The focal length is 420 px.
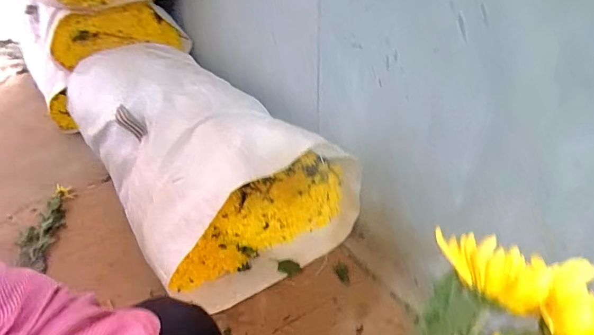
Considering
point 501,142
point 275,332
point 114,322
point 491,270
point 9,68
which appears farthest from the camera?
point 9,68

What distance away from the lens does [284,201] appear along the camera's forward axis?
3.323 ft

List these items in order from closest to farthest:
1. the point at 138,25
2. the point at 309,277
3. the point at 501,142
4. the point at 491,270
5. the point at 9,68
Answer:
1. the point at 491,270
2. the point at 501,142
3. the point at 309,277
4. the point at 138,25
5. the point at 9,68

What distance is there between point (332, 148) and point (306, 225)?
10.42 inches

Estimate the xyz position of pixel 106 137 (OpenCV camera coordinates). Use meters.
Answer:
(-0.505, -0.081, 1.111)

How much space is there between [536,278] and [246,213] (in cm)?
77.9

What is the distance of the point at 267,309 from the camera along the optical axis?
90.3cm

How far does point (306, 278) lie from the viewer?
0.964 meters

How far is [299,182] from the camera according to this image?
1.009 m

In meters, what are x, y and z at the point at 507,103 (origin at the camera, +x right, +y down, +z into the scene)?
(0.341, -0.104, 0.680)

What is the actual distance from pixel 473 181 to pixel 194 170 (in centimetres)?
54.4

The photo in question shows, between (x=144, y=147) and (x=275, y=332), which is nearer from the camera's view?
(x=275, y=332)

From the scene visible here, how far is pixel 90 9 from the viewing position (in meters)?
1.511

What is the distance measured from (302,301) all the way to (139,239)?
37.7 centimetres

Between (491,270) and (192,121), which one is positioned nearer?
(491,270)

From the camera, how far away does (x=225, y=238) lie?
93.5cm

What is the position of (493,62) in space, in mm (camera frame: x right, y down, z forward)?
(313, -167, 670)

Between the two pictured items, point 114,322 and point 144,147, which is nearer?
point 114,322

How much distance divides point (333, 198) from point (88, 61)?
35.26 inches

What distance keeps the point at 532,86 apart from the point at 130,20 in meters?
1.331

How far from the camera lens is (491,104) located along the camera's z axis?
2.343 feet

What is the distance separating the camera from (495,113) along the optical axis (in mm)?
713

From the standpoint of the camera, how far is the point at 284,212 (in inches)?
40.25
